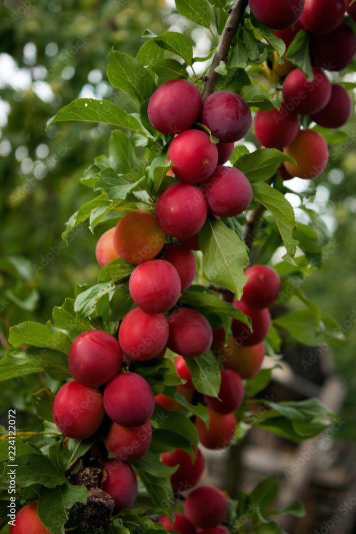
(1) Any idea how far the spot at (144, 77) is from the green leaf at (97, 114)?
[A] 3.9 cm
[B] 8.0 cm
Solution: A
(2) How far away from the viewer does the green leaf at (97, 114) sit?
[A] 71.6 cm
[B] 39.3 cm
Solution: B
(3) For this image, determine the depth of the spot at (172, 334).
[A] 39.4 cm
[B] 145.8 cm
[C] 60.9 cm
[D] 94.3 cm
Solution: A
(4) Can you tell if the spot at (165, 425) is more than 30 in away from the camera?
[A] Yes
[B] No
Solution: B
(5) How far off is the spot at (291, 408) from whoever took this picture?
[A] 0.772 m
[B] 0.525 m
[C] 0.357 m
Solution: B
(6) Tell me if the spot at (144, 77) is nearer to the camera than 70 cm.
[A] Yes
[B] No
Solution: A
